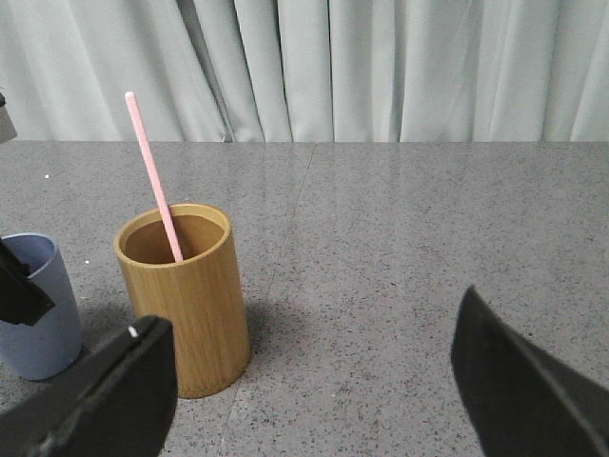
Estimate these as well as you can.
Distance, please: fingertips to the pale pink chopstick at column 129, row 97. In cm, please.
28.9 centimetres

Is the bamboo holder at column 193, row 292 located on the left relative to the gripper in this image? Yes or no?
Yes

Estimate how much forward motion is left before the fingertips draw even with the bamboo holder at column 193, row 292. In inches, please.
7.1 inches

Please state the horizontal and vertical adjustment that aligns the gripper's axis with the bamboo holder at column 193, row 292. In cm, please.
7.7 centimetres to the left, then 8.8 centimetres down

